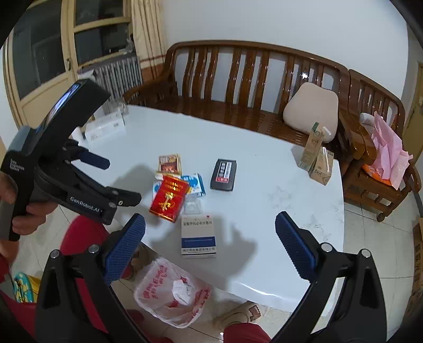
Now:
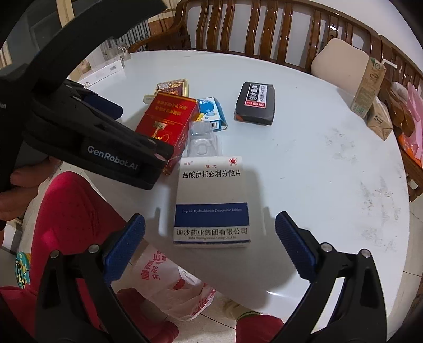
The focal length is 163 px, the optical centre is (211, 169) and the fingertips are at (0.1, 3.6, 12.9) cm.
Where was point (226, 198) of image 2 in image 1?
[204, 235]
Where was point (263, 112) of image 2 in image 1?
[226, 185]
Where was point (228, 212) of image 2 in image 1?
[205, 240]
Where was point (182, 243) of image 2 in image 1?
[185, 254]
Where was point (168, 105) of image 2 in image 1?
[172, 184]
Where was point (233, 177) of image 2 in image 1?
[208, 224]
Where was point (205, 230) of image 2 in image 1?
[196, 249]
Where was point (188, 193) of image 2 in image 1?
[186, 232]
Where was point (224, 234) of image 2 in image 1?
[204, 250]
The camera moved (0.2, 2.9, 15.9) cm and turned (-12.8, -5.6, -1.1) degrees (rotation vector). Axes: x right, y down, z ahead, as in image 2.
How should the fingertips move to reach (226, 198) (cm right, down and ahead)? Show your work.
In image 1: (204, 235)
Lens distortion: small
Without the rotation = (204, 235) rotated by (12.8, 5.6, 1.1) degrees = (219, 196)
Disparity in x = 219 − 226 = -7 px, too small to triangulate
Depth ≈ 13.3 cm
Right of the camera = (x − centre x) × depth ÷ focal length = (226 − 211) × 13.3 ÷ 163 = 1.2 cm
Down from the camera = (y − centre y) × depth ÷ focal length = (198 − 169) × 13.3 ÷ 163 = 2.4 cm
From the fingertips = (right, down, depth) − fingertips = (1.2, 2.4, 13.3) − (0.1, 3.6, 12.9) = (1.1, -1.2, 0.4) cm
Is that point where the fingertips would close? maybe
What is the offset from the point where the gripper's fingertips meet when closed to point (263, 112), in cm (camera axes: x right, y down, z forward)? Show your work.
In image 1: (226, 185)
Lens distortion: too large to triangulate
Depth ≈ 18.9 cm
Right of the camera ≈ 6.5 cm
Down from the camera ≈ -7.2 cm
From the fingertips = (right, down, depth) − fingertips = (6.5, -7.2, 18.9) − (0.1, 3.6, 12.9) = (6.4, -10.8, 6.0) cm
Is that point where the fingertips would close? no
